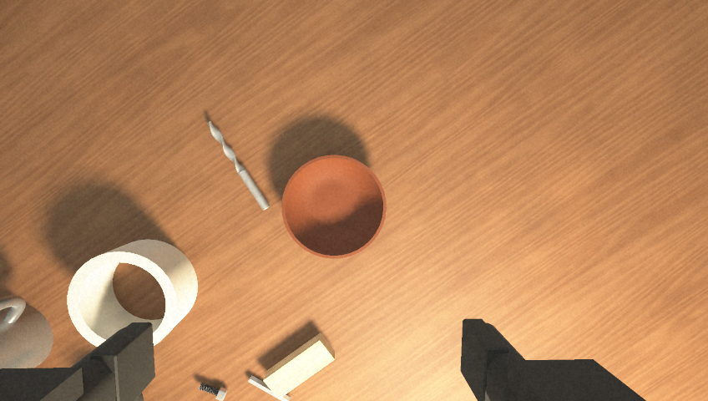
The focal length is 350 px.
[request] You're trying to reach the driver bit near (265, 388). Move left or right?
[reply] left
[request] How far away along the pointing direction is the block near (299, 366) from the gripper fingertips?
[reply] ~22.8cm
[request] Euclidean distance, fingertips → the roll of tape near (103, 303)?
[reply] ~32.2cm
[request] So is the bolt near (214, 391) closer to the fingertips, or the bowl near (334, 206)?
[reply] the bowl
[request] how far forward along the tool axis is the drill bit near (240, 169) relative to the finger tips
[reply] ~23.6cm
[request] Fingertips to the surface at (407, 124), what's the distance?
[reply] ~27.6cm
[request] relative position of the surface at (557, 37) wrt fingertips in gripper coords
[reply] right 23.0cm, up 19.0cm, forward 24.4cm
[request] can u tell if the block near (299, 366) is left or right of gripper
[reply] left
